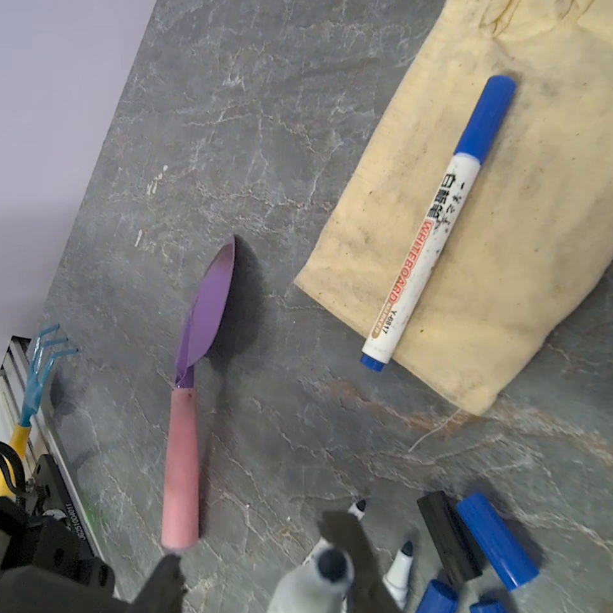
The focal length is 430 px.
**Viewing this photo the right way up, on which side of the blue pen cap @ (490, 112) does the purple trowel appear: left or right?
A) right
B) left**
B

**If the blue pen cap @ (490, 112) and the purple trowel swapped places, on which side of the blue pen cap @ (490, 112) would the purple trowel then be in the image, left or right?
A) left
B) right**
B

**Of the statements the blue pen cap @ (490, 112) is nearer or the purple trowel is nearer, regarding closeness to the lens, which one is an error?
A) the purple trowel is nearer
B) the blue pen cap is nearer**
A

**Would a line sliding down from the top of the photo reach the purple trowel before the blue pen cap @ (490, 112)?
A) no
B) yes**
A

